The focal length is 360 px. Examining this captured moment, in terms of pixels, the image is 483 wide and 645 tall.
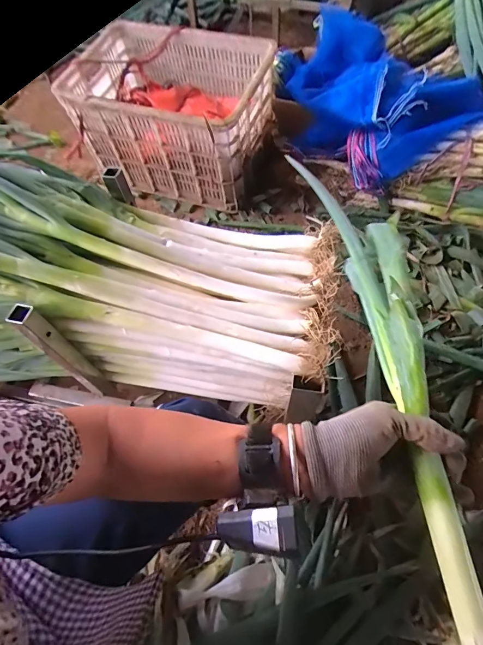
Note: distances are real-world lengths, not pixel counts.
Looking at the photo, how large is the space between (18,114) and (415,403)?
1.72 m

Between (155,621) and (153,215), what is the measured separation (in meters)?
0.66

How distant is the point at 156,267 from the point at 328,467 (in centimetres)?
35.1

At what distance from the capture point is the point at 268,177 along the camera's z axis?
1280 mm

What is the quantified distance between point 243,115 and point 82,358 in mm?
650

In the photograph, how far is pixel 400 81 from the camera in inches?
36.14

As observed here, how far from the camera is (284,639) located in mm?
551

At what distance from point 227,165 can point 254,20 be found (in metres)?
0.91

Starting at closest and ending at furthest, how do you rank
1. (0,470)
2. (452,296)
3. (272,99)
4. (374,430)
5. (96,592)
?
1. (0,470)
2. (374,430)
3. (96,592)
4. (452,296)
5. (272,99)

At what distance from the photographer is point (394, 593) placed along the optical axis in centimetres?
59.4

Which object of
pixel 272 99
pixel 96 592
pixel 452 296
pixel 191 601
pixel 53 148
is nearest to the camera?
pixel 96 592

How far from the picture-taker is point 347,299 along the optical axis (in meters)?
0.93

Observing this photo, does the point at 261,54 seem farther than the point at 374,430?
Yes

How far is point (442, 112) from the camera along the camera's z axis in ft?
3.16

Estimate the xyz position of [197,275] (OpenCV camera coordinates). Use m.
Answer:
(-0.063, -0.067, 0.515)

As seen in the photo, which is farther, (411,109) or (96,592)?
(411,109)

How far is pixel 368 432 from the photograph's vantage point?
0.29 m

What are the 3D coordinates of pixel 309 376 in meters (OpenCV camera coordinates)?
(0.084, 0.066, 0.446)

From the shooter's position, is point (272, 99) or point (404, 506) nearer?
point (404, 506)

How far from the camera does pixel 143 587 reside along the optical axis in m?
0.43

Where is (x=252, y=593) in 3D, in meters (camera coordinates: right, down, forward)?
(0.018, 0.445, 0.596)

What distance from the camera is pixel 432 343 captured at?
0.84 m

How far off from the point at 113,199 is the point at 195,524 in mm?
612
